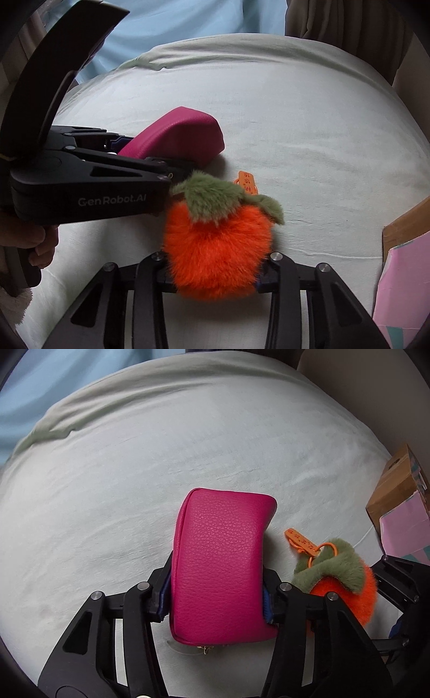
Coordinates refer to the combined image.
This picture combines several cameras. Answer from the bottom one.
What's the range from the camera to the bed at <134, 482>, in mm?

147 mm

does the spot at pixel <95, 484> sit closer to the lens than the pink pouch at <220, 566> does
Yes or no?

no

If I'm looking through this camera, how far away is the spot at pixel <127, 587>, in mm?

108 mm

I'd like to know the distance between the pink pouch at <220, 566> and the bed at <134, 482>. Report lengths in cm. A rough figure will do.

12 cm

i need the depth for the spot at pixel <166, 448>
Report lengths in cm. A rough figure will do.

17 cm

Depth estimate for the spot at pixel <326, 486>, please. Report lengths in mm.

173 mm

